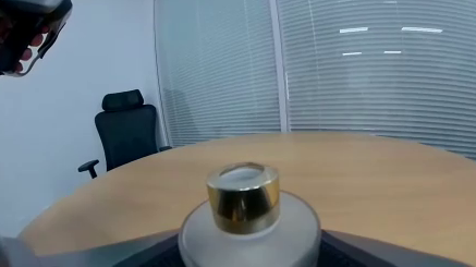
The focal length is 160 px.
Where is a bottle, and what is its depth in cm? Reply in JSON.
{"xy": [249, 247], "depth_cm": 6.2}
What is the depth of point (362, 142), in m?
0.470
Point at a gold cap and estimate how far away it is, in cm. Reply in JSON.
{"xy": [244, 194], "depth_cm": 6.0}
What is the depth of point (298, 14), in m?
0.634
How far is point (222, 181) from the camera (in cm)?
6.6
